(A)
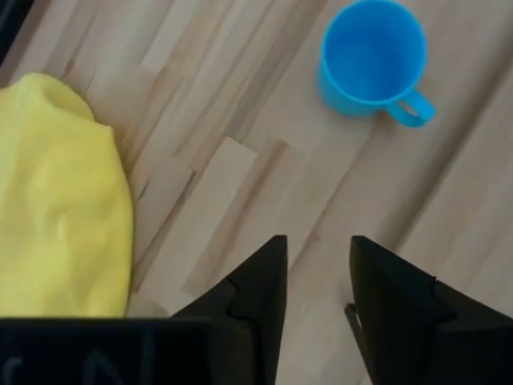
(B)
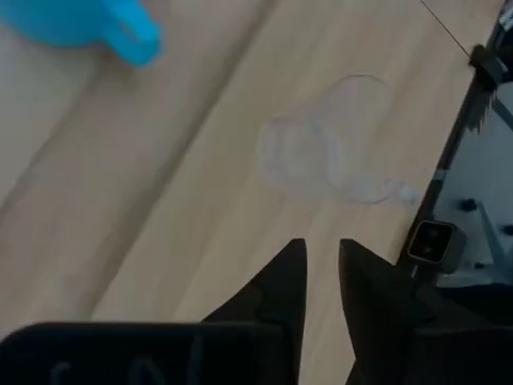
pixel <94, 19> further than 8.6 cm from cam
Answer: Yes
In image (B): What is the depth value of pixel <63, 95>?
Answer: Approximately 25.5 cm
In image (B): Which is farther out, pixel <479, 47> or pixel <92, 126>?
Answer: Pixel <479, 47>
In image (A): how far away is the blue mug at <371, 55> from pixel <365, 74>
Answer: Approximately 1.9 cm
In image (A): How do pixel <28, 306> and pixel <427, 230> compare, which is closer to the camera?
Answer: Pixel <427, 230>
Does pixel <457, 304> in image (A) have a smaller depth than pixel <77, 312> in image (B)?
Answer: Yes
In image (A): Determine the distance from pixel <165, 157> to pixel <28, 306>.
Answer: Approximately 21.6 cm
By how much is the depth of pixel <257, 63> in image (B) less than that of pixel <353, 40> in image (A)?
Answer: 8.0 cm
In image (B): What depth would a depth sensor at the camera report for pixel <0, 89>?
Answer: Approximately 24.3 cm
